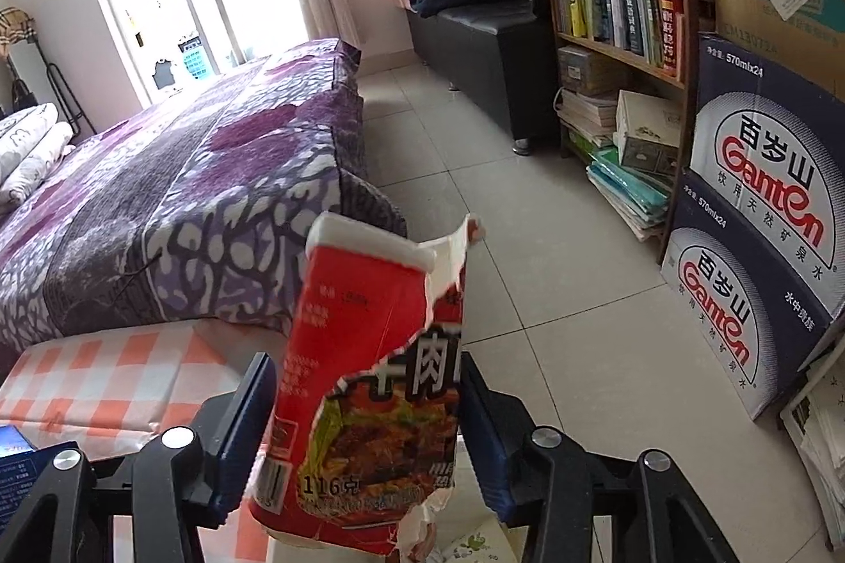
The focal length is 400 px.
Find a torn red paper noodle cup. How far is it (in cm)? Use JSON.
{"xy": [363, 434], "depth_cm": 8.7}
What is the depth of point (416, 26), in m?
1.758
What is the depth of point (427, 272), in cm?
10.8
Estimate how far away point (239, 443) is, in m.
0.078
